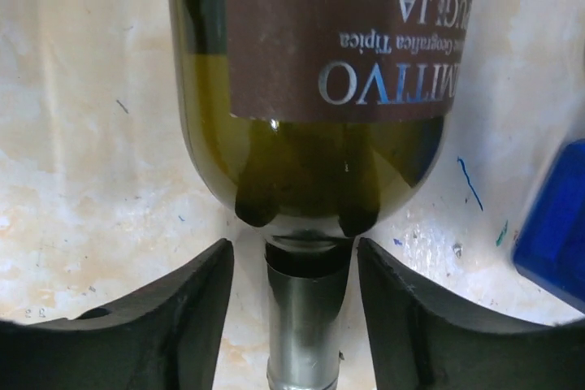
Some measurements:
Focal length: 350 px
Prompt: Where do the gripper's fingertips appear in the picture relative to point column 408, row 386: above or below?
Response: The gripper's fingertips appear above point column 408, row 386 in the picture.

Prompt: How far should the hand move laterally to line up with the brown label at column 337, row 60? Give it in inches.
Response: Probably 0.4 in to the right.

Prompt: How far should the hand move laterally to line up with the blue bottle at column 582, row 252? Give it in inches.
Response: Probably 3.8 in to the right.

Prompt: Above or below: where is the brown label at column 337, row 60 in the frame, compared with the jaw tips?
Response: In the frame, the brown label at column 337, row 60 is above the jaw tips.

